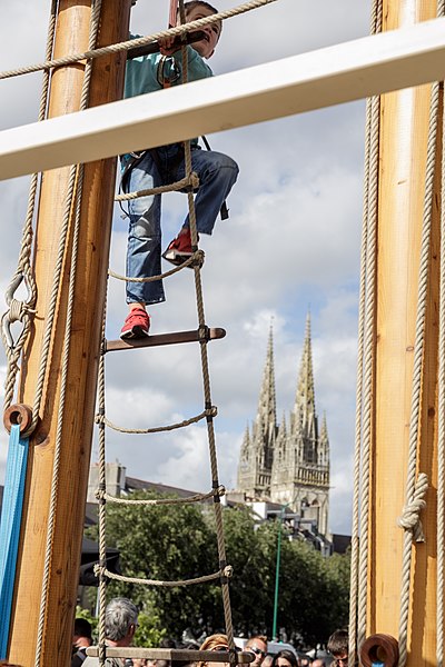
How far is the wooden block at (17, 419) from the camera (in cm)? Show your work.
Opposite edges: (21, 404), (21, 434)
Real size ≈ 9.7 cm
Apparent size = 434 - 404 = 30 px
Focal length ≈ 980 px
Distance from the camera = focal length * real size / apparent size = 980 * 9.7 / 30 = 316.9 cm
